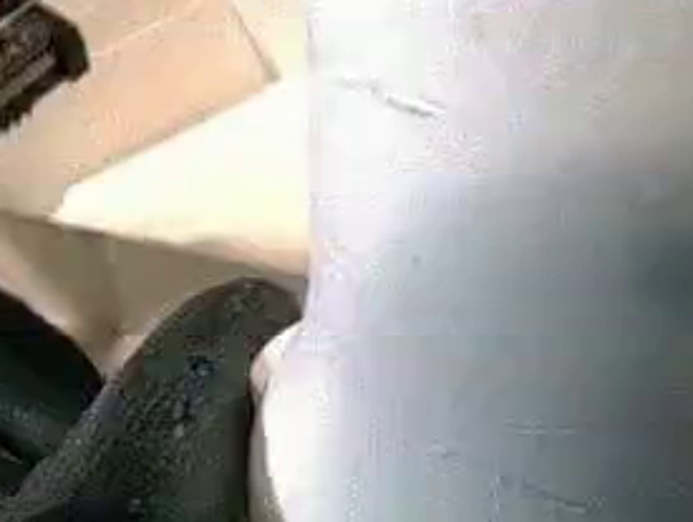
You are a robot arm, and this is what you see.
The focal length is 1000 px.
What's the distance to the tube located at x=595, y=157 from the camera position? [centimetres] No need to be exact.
5
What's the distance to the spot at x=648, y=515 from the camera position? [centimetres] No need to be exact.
6
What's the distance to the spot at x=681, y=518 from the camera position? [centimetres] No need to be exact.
6
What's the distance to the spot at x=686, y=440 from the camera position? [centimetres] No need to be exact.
6
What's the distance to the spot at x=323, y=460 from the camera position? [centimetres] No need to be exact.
7
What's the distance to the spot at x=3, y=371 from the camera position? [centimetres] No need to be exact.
20
